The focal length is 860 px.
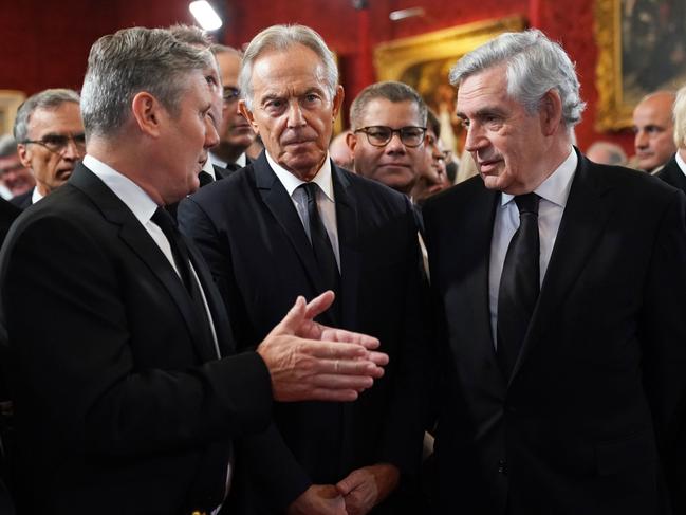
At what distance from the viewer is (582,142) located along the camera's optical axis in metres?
7.54

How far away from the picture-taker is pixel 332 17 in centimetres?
956

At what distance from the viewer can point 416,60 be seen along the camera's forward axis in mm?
8742

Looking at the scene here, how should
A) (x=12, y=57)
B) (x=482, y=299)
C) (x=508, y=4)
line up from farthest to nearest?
(x=12, y=57) → (x=508, y=4) → (x=482, y=299)

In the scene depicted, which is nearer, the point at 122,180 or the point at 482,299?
the point at 122,180

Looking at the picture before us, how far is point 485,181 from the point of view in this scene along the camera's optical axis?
2.46m

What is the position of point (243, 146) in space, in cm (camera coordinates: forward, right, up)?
(373, -43, 48)

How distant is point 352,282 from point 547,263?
1.79 feet

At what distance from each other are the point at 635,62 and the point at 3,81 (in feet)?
26.6

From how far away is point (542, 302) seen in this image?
228 cm

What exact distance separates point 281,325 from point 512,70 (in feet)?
3.37

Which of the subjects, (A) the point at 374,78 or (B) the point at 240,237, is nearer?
(B) the point at 240,237

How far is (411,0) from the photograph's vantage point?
882cm

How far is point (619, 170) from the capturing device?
8.05ft

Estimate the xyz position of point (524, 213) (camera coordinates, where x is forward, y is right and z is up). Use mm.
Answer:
(2424, 513, 125)

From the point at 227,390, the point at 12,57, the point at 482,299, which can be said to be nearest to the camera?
the point at 227,390

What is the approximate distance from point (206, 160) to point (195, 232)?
803mm

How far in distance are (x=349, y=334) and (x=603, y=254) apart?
78cm

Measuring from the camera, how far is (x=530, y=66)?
2.41 metres

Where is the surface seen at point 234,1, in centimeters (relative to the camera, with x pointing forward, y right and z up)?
(1067, -135, 318)

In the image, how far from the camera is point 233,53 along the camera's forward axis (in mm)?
3805

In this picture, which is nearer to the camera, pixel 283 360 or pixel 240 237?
pixel 283 360

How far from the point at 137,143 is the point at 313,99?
751mm
